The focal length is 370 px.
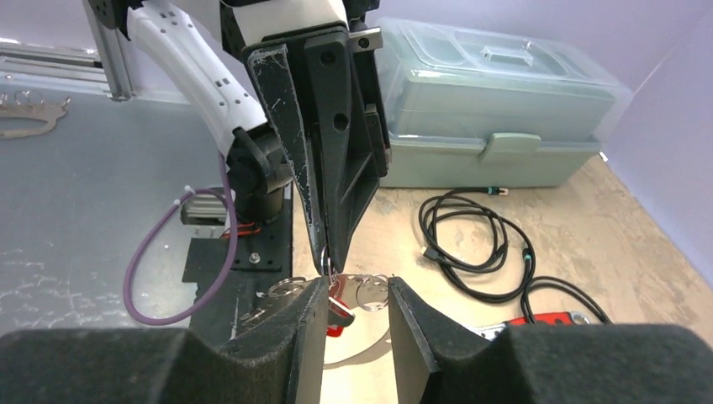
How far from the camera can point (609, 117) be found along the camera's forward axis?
2.019 ft

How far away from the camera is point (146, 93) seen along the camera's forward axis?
2.139 feet

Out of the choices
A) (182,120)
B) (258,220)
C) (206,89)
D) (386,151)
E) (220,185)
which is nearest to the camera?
(386,151)

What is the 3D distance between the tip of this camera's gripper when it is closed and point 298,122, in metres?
0.09

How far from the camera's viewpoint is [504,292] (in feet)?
1.72

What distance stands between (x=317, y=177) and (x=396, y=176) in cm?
40.2

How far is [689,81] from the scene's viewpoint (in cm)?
70.4

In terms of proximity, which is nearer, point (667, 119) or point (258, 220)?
point (258, 220)

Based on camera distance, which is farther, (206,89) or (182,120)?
(182,120)

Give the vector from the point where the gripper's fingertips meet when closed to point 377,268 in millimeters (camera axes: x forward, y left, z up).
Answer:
(362, -22, -59)

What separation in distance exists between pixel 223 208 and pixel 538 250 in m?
0.50

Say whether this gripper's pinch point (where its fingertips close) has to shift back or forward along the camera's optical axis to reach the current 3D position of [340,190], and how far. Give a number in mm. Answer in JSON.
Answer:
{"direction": "forward", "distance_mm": 55}

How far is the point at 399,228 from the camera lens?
567 millimetres

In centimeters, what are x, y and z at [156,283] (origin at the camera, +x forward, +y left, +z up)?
(42.5, 24.2, -8.9)

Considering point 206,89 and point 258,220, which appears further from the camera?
point 258,220

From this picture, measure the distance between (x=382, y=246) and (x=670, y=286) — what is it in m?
0.50

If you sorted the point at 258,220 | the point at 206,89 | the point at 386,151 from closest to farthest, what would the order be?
the point at 386,151, the point at 206,89, the point at 258,220

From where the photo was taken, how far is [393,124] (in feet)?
1.74

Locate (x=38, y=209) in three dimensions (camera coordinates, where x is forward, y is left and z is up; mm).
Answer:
(456, 411, -4)

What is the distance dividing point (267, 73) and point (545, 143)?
1.771 feet

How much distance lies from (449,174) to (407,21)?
0.841 feet

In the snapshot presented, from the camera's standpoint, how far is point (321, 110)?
0.628ft

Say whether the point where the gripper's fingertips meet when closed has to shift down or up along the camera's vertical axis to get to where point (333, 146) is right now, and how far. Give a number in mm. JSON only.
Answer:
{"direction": "up", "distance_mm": 58}

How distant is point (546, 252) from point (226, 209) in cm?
50.6

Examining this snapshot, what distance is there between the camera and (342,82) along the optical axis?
0.19 metres

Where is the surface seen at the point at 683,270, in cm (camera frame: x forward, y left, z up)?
(63.7, -56.6, -11.2)

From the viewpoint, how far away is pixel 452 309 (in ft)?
1.60
